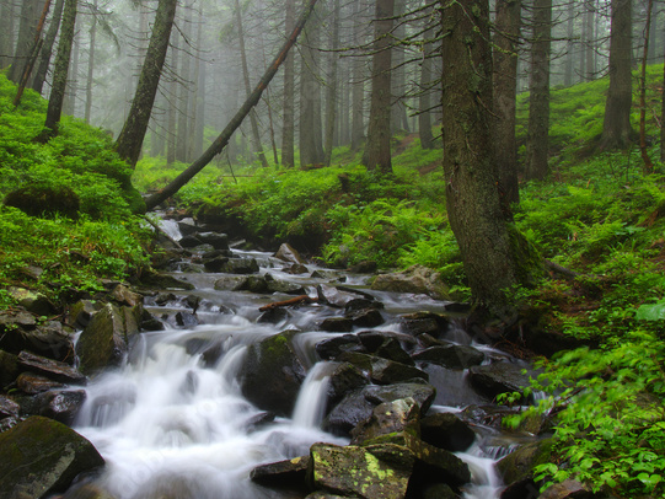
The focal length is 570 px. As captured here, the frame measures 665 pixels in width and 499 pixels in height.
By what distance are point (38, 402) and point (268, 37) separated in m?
37.0

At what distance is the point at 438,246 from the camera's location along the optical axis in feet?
35.6

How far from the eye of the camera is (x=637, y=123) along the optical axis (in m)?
17.1

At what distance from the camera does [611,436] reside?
3.81 m

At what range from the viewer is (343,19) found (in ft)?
78.7

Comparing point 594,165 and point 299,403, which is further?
point 594,165

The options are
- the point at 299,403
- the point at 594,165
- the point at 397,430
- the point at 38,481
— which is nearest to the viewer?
the point at 38,481

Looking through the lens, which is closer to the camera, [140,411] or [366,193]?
[140,411]

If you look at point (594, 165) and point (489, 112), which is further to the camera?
point (594, 165)

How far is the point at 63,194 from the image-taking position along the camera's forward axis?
938 cm

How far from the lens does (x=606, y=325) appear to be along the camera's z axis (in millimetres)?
6950

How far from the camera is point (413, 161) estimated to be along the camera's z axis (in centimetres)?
2023

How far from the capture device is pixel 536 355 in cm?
746

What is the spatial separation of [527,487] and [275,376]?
288 centimetres

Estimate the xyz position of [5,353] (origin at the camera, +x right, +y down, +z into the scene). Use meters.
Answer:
(-3.53, 1.12, 5.57)

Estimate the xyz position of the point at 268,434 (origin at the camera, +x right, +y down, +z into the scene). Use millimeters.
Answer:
(-717, 2019, 6059)

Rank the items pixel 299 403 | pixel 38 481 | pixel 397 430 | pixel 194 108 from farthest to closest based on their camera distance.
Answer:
pixel 194 108, pixel 299 403, pixel 397 430, pixel 38 481

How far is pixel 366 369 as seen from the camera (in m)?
6.89

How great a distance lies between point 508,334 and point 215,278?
532 centimetres

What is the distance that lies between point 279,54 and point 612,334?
8.14 meters

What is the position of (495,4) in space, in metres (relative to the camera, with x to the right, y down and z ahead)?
(2.95, -4.61, 11.78)

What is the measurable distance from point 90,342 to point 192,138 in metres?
29.1

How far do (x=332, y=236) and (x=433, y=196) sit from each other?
8.32 feet
